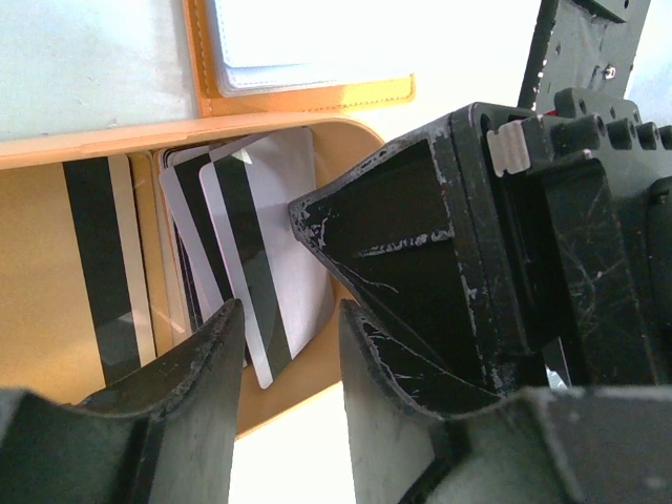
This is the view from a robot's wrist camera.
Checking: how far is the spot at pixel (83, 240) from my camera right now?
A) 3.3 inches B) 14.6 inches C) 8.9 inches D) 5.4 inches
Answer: D
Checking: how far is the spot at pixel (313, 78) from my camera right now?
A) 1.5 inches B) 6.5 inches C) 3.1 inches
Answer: B
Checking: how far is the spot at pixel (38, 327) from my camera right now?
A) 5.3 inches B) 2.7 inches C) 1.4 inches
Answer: A
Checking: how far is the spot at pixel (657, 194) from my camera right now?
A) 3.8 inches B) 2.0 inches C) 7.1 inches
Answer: A
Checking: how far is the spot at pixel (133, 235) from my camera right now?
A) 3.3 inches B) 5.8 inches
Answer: B
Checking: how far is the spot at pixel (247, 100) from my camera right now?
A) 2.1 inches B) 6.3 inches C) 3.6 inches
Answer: B
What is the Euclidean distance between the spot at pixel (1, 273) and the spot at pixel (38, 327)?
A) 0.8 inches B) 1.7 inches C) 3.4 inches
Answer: A
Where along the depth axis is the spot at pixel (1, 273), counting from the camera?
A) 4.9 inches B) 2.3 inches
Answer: A
